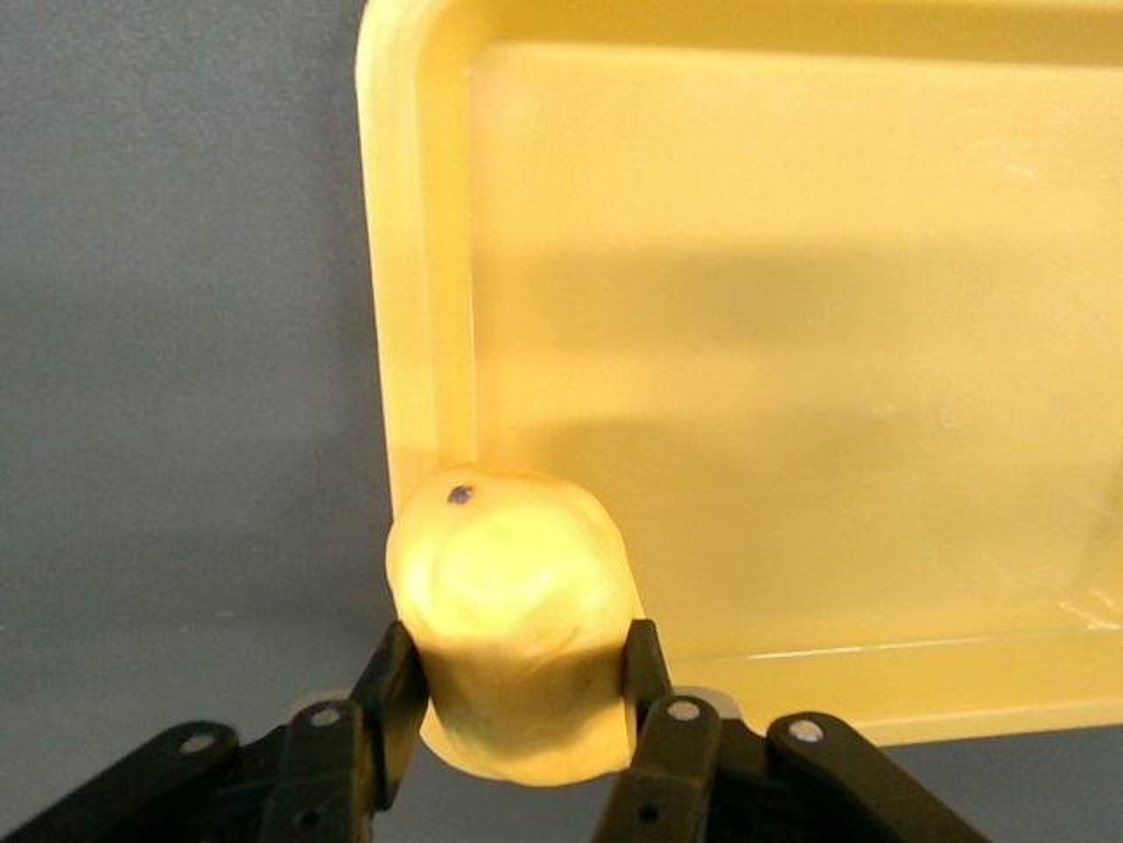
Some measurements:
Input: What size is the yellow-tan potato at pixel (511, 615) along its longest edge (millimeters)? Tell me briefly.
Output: The longest side of the yellow-tan potato at pixel (511, 615) is approximately 76 millimeters.
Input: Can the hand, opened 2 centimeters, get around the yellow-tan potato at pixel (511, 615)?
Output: no
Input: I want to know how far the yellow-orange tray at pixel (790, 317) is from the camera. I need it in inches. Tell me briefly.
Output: The yellow-orange tray at pixel (790, 317) appears at a camera distance of 8.6 inches.
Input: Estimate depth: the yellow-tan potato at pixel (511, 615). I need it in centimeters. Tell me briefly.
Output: In this image, the depth of the yellow-tan potato at pixel (511, 615) is roughly 13.7 centimeters.
